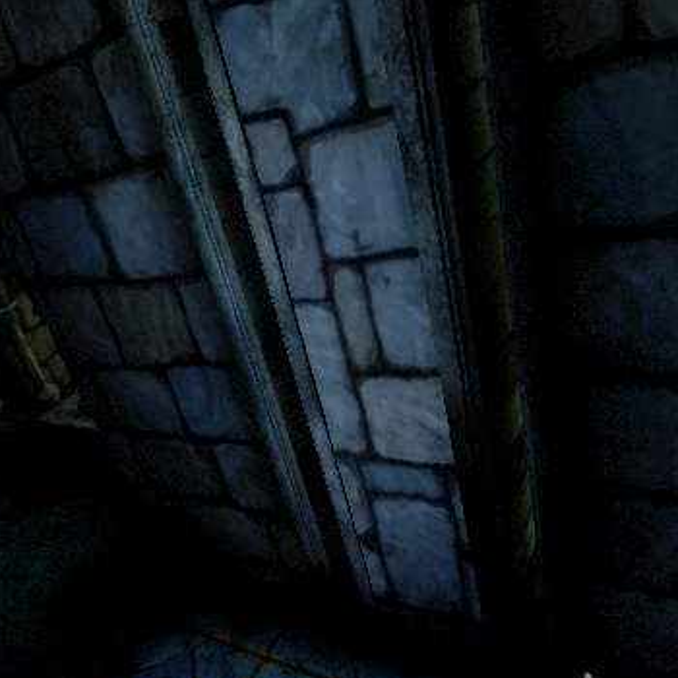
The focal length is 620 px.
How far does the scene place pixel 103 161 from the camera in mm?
2613

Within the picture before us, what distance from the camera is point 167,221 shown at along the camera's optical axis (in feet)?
8.57

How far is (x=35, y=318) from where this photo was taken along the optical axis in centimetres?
713

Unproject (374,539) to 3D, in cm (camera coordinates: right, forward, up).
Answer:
(16, 296, -98)

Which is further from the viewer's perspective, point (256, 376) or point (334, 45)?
point (256, 376)

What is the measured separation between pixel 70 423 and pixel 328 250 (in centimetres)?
536

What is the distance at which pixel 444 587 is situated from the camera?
9.42ft

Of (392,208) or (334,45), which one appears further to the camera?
(392,208)

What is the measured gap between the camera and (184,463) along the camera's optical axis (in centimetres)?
340

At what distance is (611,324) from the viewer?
6.48 ft

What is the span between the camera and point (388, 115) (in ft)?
6.53

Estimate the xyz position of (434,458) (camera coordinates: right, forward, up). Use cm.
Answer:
(38, 255, -50)

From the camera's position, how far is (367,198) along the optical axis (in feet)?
7.06

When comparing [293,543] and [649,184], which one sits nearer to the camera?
[649,184]

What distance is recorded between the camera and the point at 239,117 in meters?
2.22

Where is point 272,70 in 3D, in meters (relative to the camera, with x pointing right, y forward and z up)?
(-0.23, 2.10, 0.86)

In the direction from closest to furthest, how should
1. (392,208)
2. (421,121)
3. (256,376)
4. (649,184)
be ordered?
(649,184)
(421,121)
(392,208)
(256,376)

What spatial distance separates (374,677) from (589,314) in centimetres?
219

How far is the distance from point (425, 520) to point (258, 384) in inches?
37.7

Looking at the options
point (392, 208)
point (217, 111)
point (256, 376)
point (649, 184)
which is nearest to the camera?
point (649, 184)

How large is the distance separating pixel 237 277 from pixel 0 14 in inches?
55.3

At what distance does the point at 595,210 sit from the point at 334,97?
0.85 meters

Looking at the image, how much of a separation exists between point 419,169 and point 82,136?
4.90 feet
